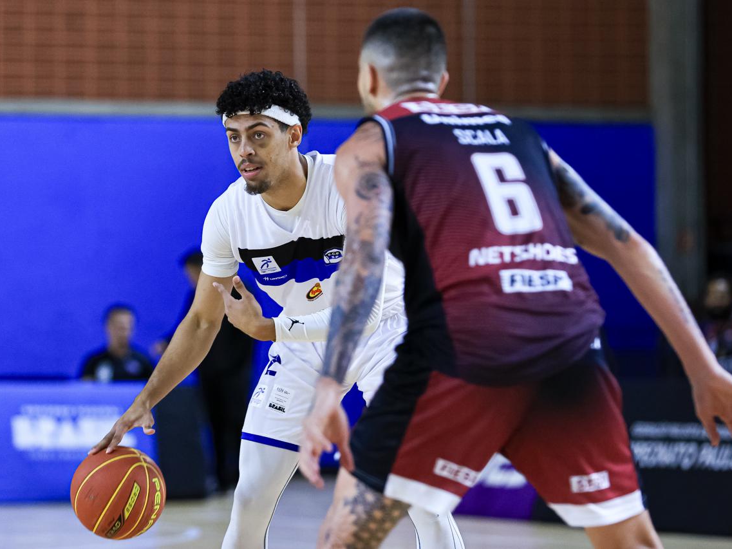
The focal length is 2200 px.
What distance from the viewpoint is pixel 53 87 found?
78.2 feet

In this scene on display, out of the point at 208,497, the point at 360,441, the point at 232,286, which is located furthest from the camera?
the point at 208,497

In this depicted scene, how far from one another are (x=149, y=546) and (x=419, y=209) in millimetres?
9188

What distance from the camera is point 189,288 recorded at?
2437 cm

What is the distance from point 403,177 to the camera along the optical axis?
19.2ft

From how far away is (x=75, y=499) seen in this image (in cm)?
836

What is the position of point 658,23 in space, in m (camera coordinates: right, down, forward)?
(3.47, -2.97, 25.95)

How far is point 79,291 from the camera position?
23689mm

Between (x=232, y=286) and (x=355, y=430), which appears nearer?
(x=355, y=430)

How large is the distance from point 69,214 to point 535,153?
1795 cm

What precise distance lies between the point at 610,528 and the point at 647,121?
20.4 metres

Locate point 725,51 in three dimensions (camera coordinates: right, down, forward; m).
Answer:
(4.38, -2.72, 26.66)

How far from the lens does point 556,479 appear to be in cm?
578

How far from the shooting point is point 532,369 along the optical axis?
18.7ft

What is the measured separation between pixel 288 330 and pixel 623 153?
688 inches

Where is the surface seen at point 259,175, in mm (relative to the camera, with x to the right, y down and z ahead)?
(-423, -393, 8698)

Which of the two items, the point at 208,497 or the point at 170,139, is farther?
the point at 170,139

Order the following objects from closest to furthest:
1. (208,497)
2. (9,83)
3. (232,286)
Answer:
(232,286) < (208,497) < (9,83)

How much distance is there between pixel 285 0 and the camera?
24849 millimetres

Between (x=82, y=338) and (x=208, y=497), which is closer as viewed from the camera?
(x=208, y=497)

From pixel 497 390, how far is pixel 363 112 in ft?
62.7

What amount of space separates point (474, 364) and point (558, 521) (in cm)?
1078

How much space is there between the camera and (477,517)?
17136mm
